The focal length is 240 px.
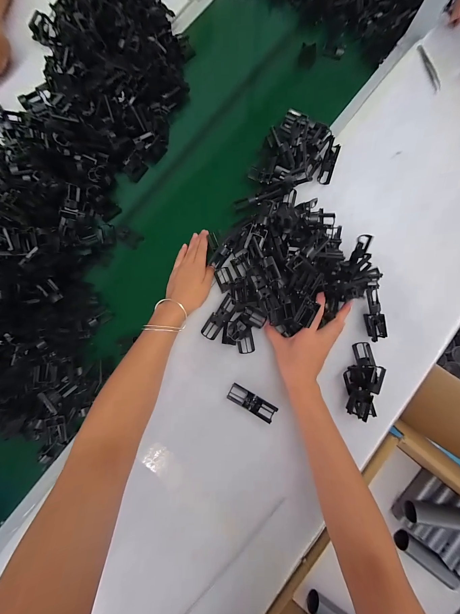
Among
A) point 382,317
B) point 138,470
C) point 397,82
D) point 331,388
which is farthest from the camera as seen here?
point 397,82

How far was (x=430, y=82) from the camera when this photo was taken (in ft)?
1.62

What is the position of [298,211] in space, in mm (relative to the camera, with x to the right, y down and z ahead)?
(119, -165, 414)

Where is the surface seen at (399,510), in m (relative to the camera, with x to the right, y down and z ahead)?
(0.374, 0.447, 0.526)

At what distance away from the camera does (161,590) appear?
1.090 ft

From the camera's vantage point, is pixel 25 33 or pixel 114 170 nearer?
pixel 114 170

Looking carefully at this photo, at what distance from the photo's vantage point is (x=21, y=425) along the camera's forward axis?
1.332ft

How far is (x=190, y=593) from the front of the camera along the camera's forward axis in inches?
13.60

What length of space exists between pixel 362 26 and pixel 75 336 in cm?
87.2

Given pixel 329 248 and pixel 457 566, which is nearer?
pixel 329 248

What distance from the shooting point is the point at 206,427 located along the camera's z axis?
17.09 inches

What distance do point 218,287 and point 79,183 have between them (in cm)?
33.8

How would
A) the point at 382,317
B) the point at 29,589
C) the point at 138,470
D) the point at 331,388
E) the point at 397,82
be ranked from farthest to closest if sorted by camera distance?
1. the point at 397,82
2. the point at 331,388
3. the point at 382,317
4. the point at 138,470
5. the point at 29,589

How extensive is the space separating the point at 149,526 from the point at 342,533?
271 mm

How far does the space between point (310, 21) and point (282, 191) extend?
0.46 metres

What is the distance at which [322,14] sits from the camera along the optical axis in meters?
0.53

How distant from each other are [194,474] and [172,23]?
90.6 centimetres

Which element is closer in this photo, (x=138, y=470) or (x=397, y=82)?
(x=138, y=470)

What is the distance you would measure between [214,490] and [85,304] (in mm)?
412

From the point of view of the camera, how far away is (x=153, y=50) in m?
0.48

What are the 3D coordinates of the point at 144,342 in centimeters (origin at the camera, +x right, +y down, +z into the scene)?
(-12.6, 5.2, 35.0)

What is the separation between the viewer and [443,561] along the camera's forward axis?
0.51 metres

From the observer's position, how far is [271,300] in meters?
0.40
